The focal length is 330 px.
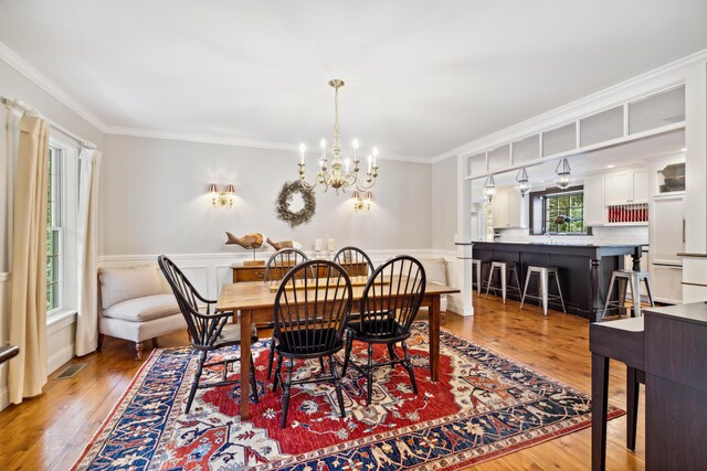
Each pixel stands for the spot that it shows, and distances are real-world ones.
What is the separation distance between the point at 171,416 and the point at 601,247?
5.09 meters

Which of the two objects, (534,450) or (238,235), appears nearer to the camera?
(534,450)

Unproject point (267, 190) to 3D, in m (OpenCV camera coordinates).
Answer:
(-1.22, -0.65, 4.74)

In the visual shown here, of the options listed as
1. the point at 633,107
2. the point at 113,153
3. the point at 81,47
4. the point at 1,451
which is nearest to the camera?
the point at 1,451

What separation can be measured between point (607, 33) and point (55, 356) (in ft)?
16.0

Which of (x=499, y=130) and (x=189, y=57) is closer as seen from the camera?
(x=189, y=57)

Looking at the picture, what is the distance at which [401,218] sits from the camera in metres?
5.50

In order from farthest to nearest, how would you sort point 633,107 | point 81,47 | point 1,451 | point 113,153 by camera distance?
point 113,153
point 633,107
point 81,47
point 1,451

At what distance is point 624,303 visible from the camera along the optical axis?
4953mm

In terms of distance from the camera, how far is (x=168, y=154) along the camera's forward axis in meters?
4.30

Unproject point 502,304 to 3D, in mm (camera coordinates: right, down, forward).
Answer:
(2466, 1155, 5508)

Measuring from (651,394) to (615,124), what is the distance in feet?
8.47

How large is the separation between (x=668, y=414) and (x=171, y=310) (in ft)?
12.3

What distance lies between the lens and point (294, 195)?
191 inches

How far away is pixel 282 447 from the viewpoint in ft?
6.07

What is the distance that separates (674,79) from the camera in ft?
8.31

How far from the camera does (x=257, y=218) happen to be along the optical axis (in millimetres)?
4688

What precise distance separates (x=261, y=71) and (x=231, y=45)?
374 mm

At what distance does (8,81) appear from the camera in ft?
7.70

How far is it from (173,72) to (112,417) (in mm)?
2533

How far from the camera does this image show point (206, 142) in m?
4.45

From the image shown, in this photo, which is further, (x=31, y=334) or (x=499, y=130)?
(x=499, y=130)

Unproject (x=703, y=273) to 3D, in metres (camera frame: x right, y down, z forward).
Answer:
(2.47, 0.27, 2.34)
